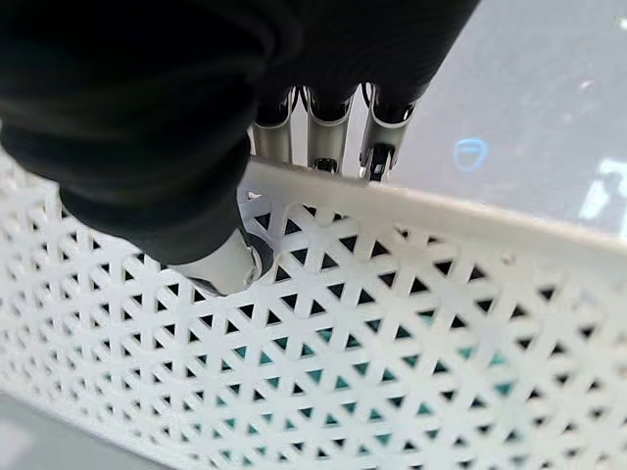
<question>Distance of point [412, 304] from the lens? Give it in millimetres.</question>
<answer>129</answer>
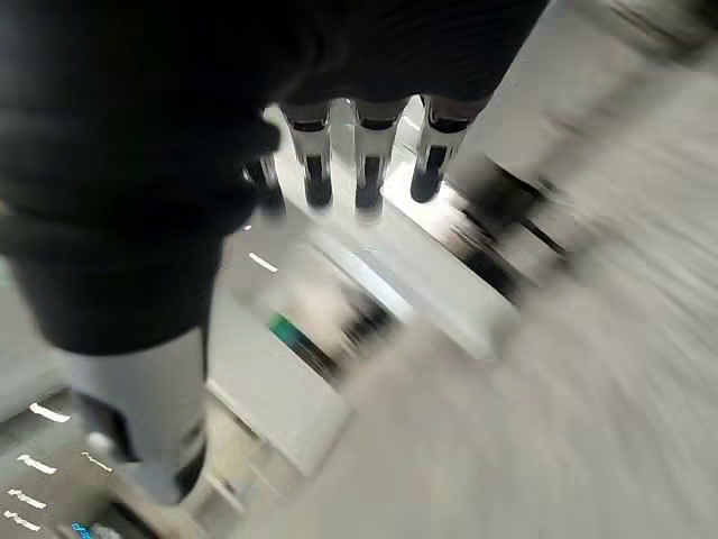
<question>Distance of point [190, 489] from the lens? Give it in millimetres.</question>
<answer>90</answer>
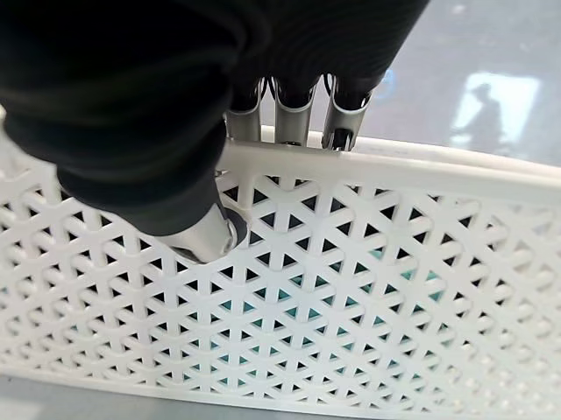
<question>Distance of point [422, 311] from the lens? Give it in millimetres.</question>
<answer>140</answer>
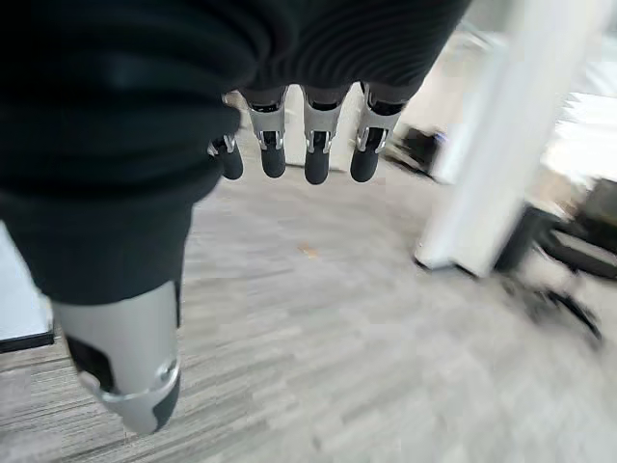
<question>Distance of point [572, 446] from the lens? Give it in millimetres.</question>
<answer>1091</answer>
